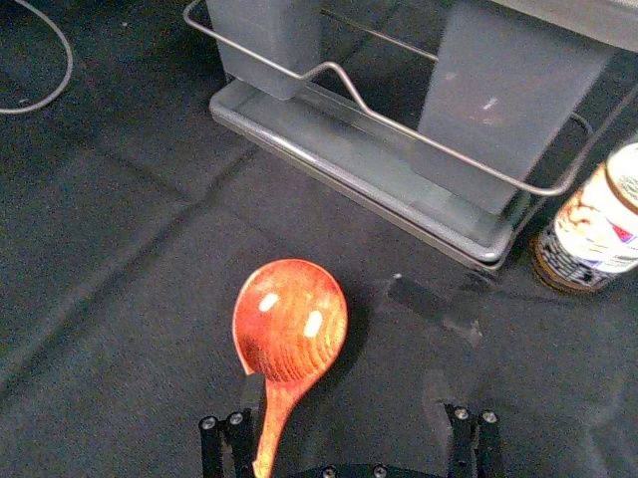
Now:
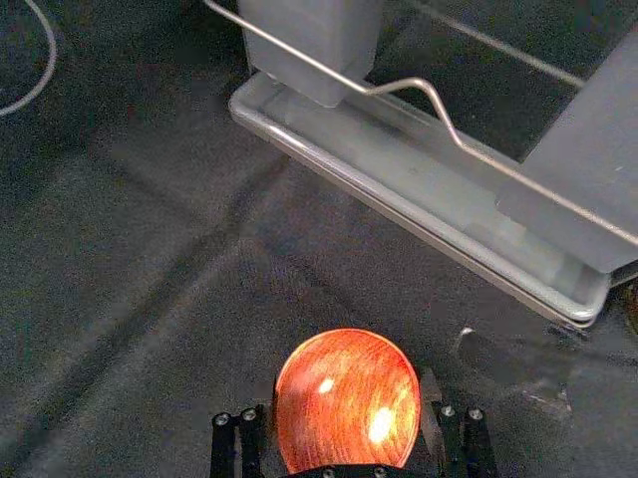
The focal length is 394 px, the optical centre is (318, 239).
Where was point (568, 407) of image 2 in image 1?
[479, 333]
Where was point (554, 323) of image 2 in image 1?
[470, 268]
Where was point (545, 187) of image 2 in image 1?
[436, 143]
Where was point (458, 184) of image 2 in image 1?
[394, 163]
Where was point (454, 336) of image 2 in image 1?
[386, 280]
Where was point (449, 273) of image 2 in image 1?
[384, 231]
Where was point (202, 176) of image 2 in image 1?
[186, 162]
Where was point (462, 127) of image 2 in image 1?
[403, 122]
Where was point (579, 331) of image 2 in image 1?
[490, 273]
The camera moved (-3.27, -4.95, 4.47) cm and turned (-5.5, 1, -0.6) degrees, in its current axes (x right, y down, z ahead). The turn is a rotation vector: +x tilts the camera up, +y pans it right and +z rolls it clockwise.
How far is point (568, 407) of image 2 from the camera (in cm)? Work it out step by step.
Same point in image 1: (479, 333)
Lens distortion: small
Without the rotation = (479, 333) rotated by (5.5, -1, 0.6) degrees = (467, 295)
Disparity in y = 295 - 407 = -112 px
Pixels from centre = 295 - 239 = 56 px
Depth = (focal length × move down - pixels from centre × move ahead) / disparity = (394 × (-4.95) - 56 × 4.47) / (-112) = (-1950.3 - 250.32) / (-112) = -2200.62 / (-112) = 19.6 cm
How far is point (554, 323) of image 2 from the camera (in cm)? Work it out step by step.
Same point in image 1: (470, 268)
Lens distortion: small
Without the rotation = (470, 268) rotated by (5.5, -1, 0.6) degrees = (462, 232)
Disparity in x = 462 - 554 = -92 px
Pixels from centre = 462 - 318 = 144 px
Depth = (focal length × move right - pixels from centre × move ahead) / disparity = (394 × (-3.27) - 144 × 4.47) / (-92) = (-1288.38 - 643.68) / (-92) = -1932.06 / (-92) = 21.0 cm
